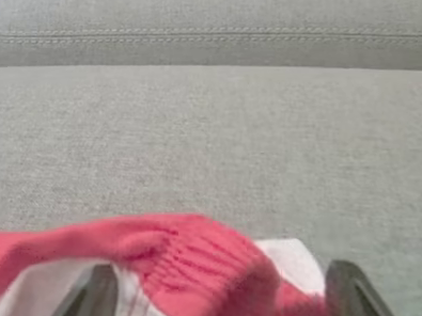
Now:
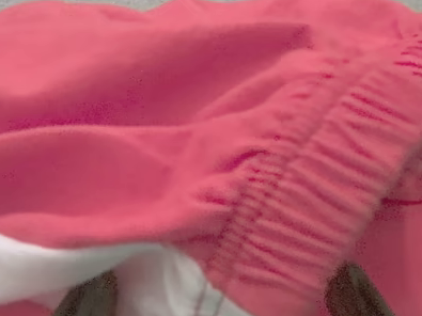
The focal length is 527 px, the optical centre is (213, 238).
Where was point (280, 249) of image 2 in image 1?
out of view
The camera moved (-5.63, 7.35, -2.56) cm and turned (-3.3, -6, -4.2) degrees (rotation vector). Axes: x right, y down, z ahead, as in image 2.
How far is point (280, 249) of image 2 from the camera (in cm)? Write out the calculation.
Match in image 1: out of view, so can't triangulate
Depth ≈ 8.9 cm
